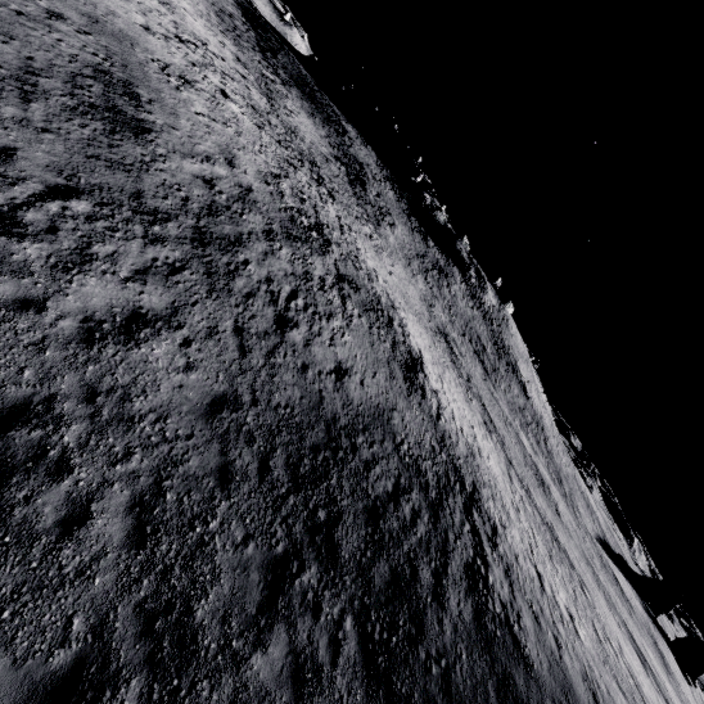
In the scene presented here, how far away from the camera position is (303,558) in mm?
9528

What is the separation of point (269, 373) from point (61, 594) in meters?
7.24

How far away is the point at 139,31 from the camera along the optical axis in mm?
18030

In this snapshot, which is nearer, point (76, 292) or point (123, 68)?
point (76, 292)

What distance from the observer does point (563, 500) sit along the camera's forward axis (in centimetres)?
5566

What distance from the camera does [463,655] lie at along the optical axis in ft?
38.2

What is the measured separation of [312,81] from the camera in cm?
7422

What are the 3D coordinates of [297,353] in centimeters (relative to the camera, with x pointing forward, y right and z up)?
(1420, -186, -6)

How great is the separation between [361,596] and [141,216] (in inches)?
463

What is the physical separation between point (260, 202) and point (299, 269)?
12.0ft

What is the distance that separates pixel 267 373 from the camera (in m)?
12.4

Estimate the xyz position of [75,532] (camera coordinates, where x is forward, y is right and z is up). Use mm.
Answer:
(6541, -4332, -2831)

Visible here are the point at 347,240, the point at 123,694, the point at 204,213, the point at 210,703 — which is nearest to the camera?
the point at 123,694

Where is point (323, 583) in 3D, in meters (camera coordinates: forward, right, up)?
(9.51, -0.66, -5.38)

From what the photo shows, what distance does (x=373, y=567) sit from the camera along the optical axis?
36.2 ft

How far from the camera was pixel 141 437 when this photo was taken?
27.0ft

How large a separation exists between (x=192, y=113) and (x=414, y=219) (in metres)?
64.5

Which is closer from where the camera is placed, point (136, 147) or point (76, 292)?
point (76, 292)

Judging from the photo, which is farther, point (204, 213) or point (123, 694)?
point (204, 213)

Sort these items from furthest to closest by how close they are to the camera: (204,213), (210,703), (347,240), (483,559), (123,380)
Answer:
1. (347,240)
2. (483,559)
3. (204,213)
4. (123,380)
5. (210,703)

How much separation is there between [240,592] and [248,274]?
10.0 metres

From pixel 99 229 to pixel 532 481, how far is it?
43.9 metres

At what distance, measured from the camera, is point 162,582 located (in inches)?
277
